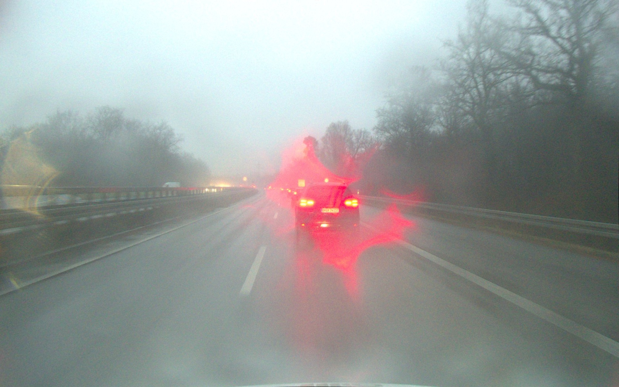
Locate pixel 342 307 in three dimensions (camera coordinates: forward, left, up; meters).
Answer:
(6.86, -0.37, -1.48)

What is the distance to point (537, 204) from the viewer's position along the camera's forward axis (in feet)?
80.9

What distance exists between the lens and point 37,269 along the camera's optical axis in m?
9.95

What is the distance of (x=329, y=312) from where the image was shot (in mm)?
6656

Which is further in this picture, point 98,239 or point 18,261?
point 98,239

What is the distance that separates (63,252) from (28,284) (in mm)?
3660

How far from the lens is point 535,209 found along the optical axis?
23.4 m

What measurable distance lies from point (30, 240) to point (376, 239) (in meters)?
8.13

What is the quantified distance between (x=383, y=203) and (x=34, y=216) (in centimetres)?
841

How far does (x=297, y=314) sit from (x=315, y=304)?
1.77 ft

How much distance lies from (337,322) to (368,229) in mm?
7873

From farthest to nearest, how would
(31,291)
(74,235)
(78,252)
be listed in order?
(74,235) → (78,252) → (31,291)

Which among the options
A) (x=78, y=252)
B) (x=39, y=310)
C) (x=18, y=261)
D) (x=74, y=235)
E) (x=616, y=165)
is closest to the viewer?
(x=39, y=310)

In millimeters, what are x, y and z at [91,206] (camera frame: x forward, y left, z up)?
(16667, 7146, -499)

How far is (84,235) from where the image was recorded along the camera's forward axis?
14.0 m

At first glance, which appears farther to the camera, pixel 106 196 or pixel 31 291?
pixel 106 196

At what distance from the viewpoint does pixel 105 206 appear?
1746 centimetres

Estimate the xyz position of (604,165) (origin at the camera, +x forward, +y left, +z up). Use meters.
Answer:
(19.11, -10.66, 0.88)

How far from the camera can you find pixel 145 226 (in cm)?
1886

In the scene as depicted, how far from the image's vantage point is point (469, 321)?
6.21 m

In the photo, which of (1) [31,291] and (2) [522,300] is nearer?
(2) [522,300]

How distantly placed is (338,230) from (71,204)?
7843 millimetres

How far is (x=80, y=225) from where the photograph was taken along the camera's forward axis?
13.9 metres
